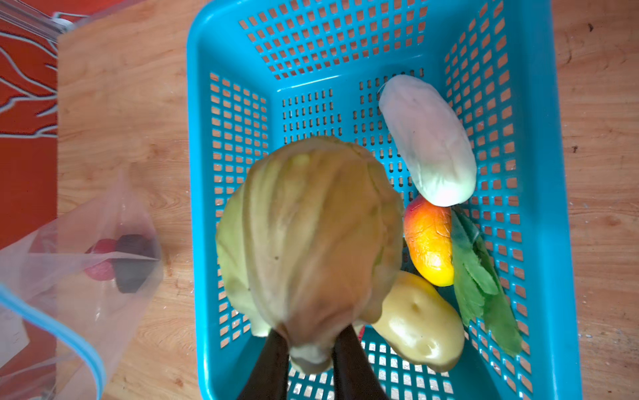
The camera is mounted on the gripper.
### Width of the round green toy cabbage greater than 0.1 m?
No

